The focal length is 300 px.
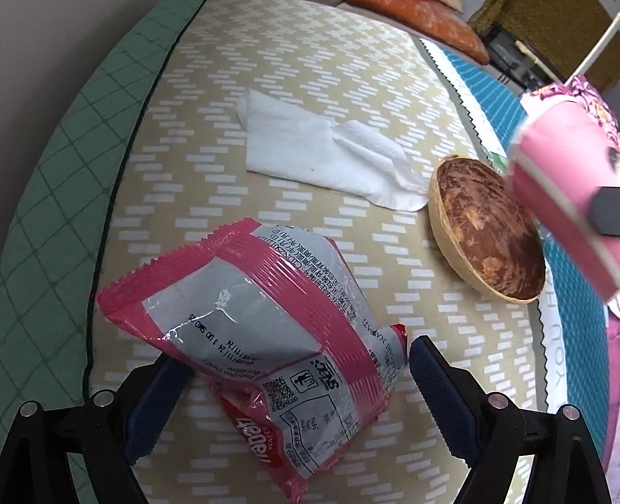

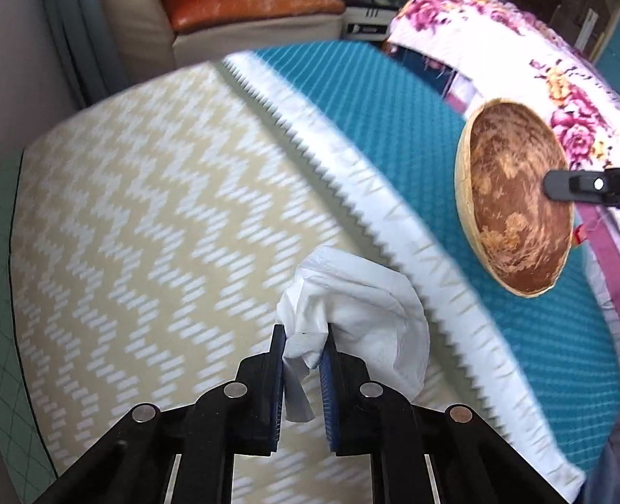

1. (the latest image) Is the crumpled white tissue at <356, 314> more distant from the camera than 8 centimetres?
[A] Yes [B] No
[A] Yes
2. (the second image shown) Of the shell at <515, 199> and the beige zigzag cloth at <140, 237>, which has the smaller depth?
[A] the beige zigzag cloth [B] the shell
[B] the shell
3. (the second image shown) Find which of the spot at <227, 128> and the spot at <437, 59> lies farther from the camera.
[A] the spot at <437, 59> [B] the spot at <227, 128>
[A] the spot at <437, 59>
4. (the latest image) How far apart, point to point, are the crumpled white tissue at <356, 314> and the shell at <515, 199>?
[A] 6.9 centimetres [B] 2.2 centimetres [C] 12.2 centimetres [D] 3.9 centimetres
[C] 12.2 centimetres
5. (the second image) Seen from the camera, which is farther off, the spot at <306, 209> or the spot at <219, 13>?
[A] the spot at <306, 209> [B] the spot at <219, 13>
[B] the spot at <219, 13>
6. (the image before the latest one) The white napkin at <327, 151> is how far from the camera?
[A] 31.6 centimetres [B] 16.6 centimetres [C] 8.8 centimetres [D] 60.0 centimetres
[B] 16.6 centimetres
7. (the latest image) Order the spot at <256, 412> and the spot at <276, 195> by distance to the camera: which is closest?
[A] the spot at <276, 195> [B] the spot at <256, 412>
[B] the spot at <256, 412>
